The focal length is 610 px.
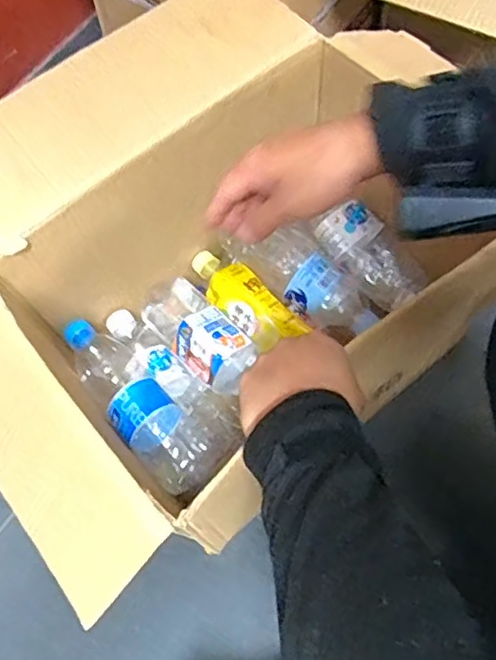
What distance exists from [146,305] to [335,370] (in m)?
0.347

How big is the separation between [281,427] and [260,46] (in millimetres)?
393

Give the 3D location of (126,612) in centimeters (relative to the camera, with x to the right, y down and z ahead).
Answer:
(-13.2, 30.3, 67.5)

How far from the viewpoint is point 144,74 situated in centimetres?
57.5

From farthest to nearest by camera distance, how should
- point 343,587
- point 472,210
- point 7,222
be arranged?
1. point 7,222
2. point 472,210
3. point 343,587

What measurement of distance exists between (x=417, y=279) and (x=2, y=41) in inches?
28.21

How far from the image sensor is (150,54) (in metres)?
0.579

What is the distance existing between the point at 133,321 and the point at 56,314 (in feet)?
0.308

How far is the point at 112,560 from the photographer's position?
477 millimetres

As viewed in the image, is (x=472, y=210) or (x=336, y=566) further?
(x=472, y=210)

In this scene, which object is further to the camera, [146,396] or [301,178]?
[146,396]

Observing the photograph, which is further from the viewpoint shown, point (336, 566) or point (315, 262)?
point (315, 262)

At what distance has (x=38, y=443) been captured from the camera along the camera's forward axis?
1.659 feet

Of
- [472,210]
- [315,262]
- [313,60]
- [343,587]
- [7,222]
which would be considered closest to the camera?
[343,587]

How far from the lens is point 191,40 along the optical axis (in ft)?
1.931

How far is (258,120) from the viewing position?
652 mm

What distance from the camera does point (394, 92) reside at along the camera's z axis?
384mm

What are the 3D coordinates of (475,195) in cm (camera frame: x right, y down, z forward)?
(14.2, -8.6, 38.7)

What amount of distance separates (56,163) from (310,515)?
39.9 centimetres

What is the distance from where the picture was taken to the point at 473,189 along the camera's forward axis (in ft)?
1.270

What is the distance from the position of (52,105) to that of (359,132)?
317mm

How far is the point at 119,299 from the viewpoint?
28.68 inches

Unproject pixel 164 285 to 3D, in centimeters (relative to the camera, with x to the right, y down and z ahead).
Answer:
(-10.4, -5.7, 75.0)
